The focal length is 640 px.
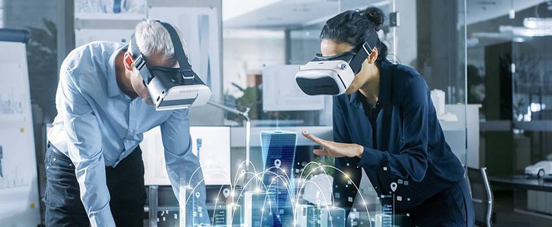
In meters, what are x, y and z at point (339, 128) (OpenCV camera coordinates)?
(0.24, 0.06, 2.44)

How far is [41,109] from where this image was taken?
4.77 meters

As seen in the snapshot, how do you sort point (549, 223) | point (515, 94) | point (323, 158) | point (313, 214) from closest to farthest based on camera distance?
point (313, 214) → point (323, 158) → point (549, 223) → point (515, 94)

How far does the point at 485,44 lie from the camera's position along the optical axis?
8250 millimetres

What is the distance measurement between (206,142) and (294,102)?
2.93 ft

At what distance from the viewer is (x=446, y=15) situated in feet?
19.4

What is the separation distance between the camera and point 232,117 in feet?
15.9

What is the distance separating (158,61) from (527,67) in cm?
650

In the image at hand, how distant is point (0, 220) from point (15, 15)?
5.35ft

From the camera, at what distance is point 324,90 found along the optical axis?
7.00 ft

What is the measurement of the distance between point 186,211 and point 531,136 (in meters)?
6.50

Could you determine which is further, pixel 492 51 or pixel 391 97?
pixel 492 51

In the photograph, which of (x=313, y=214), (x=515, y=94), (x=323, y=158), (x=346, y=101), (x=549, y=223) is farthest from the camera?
(x=515, y=94)

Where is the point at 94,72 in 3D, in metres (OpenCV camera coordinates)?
(-0.65, -0.15, 2.29)

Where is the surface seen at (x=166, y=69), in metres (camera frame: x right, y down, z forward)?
(-0.34, -0.14, 2.01)

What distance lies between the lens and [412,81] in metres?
2.19

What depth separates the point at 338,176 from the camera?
7.66 ft

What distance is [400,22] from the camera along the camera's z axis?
517 centimetres

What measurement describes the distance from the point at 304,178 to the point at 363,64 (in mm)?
710

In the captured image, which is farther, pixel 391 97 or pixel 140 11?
pixel 140 11

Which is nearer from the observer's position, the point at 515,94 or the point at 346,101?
the point at 346,101

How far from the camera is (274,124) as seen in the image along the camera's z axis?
5141mm

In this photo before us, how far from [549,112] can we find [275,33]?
11.7ft
